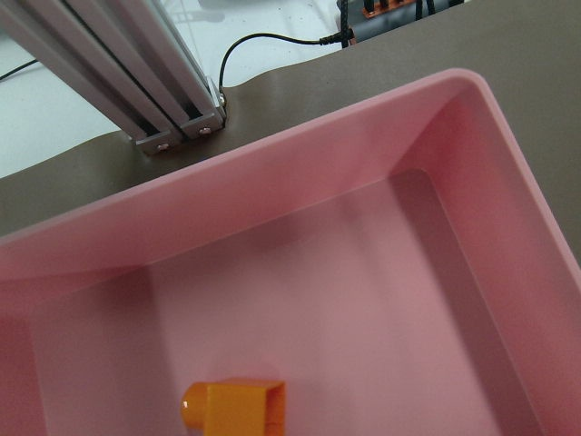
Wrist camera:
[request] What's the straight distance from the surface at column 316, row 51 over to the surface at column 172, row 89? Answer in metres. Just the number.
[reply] 0.222
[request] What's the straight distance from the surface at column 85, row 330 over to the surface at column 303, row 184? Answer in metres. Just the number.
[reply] 0.185
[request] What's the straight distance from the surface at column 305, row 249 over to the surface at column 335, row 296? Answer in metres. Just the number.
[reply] 0.037
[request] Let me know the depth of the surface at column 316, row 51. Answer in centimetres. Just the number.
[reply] 43.5
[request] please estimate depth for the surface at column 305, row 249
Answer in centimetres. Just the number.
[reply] 28.6
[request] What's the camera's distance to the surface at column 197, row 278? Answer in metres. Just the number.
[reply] 0.292
